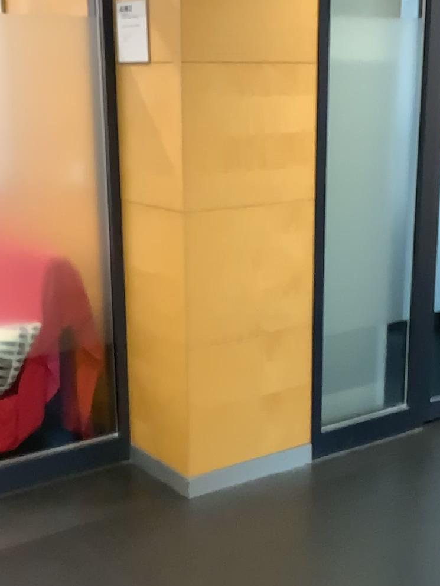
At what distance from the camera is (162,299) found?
3537 millimetres

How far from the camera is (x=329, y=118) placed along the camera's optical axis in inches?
146

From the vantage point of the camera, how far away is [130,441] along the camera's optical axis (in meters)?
3.88

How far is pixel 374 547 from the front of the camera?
3114mm

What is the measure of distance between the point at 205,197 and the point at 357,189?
872 millimetres

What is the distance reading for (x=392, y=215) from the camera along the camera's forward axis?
4020mm

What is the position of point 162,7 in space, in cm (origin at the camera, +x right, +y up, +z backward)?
(-20, 97, -329)

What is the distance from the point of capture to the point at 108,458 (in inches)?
152

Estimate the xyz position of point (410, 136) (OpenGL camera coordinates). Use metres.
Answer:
(0.78, 0.64, -3.91)

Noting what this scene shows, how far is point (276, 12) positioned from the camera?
11.1 ft

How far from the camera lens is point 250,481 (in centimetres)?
362

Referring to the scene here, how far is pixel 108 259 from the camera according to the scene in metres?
3.75

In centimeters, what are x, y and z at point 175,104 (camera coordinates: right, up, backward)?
(-15, 64, -328)

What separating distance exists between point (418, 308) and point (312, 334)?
0.59m
